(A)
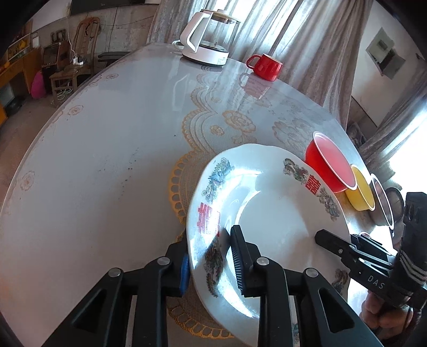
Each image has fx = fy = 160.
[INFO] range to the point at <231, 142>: 21.3 cm
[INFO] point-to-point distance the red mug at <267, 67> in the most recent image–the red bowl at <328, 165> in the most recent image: 45.4 cm
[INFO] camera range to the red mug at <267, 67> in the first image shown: 42.7 cm
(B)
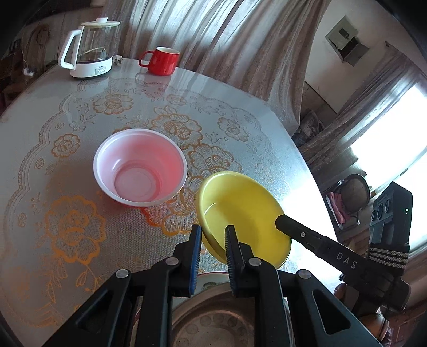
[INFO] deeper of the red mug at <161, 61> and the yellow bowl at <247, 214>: the red mug
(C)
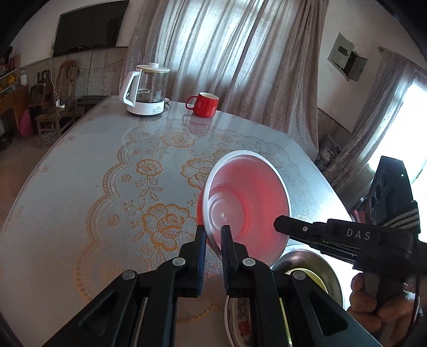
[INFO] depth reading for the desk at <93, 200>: 20.8 cm
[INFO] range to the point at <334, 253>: 10.8 cm
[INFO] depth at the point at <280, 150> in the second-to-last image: 46.8 cm
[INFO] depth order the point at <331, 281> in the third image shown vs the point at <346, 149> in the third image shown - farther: the point at <346, 149> in the third image shown
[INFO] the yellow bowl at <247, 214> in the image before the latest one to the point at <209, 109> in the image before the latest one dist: 32.3 cm
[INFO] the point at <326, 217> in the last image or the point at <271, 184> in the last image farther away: the point at <326, 217> in the last image
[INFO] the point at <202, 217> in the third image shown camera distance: 12.0 cm
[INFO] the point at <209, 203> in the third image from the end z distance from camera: 11.6 cm
